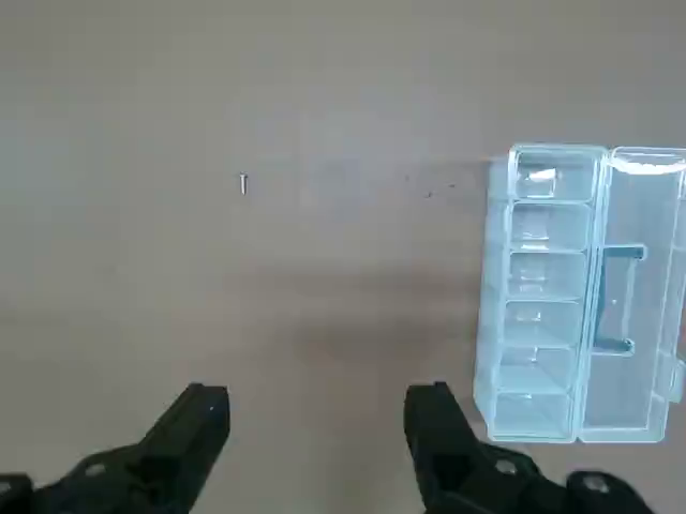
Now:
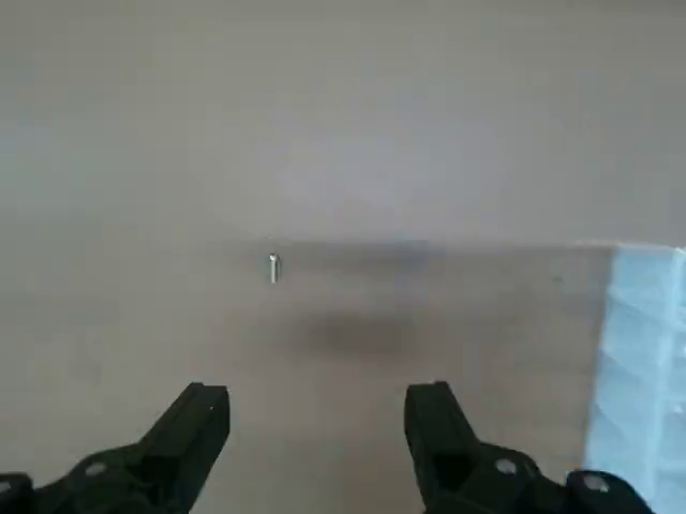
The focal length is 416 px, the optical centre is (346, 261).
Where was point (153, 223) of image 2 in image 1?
[155, 153]
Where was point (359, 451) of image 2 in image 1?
[315, 320]
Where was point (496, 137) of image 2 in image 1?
[403, 80]
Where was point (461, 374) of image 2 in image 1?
[387, 257]
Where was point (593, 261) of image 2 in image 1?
[478, 169]
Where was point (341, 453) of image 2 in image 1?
[302, 322]
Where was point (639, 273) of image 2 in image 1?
[501, 169]
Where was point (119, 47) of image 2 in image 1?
[124, 22]
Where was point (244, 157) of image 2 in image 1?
[220, 102]
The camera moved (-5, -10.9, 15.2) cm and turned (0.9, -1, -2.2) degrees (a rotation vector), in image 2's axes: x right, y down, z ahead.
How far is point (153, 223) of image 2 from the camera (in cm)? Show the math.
Same point in image 1: (155, 153)
Lens distortion: small
Without the rotation = (155, 153) rotated by (-0.9, 1, 2.2) degrees = (169, 154)
Parallax in y = 154 − 223 = -69 px
Pixels from centre = 154 − 261 = -107 px
Depth = (focal length × move down − pixels from centre × move ahead) ÷ parallax = (416 × (-10.9) − (-107) × 15.2) ÷ (-69) = (-4534.4 − (-1626.4)) ÷ (-69) = -2908 ÷ (-69) = 42.1 cm
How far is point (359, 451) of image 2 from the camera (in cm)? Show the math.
Same point in image 1: (315, 320)
Lens distortion: small
Without the rotation = (315, 320) rotated by (-0.9, 1, 2.2) degrees = (320, 326)
Parallax in y = 326 − 451 = -125 px
Pixels from centre = 326 − 261 = 65 px
Depth = (focal length × move down − pixels from centre × move ahead) ÷ parallax = (416 × (-10.9) − 65 × 15.2) ÷ (-125) = (-4534.4 − 988) ÷ (-125) = -5522.4 ÷ (-125) = 44.2 cm
